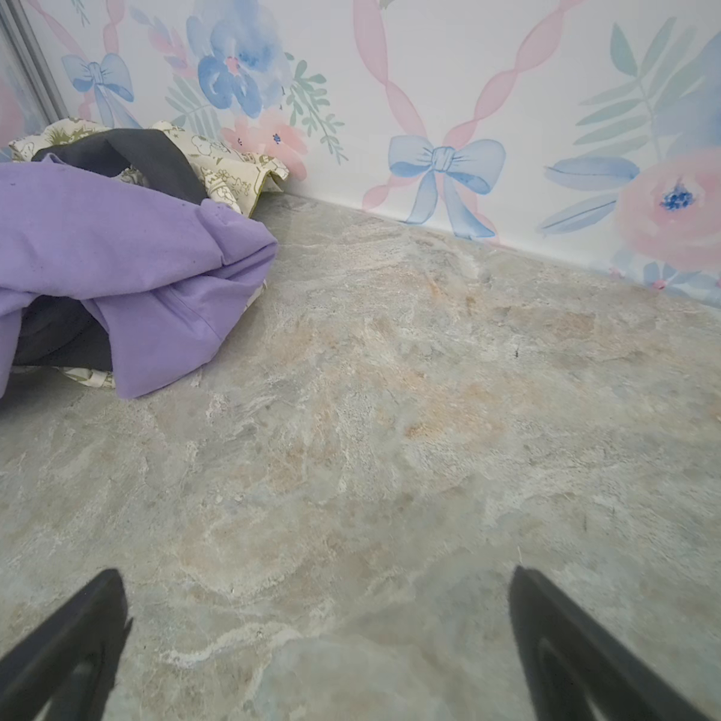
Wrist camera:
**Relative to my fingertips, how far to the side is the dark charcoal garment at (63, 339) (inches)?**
9.4 in left, roughly.

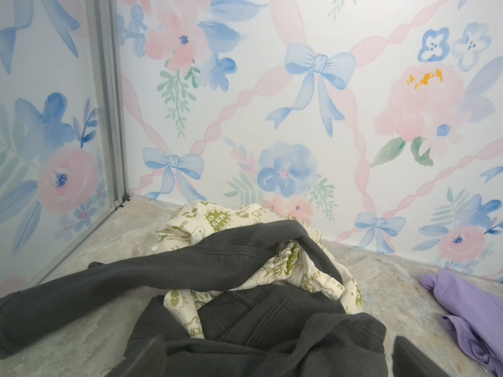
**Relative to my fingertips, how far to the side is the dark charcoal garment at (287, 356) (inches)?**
0.5 in right, roughly.

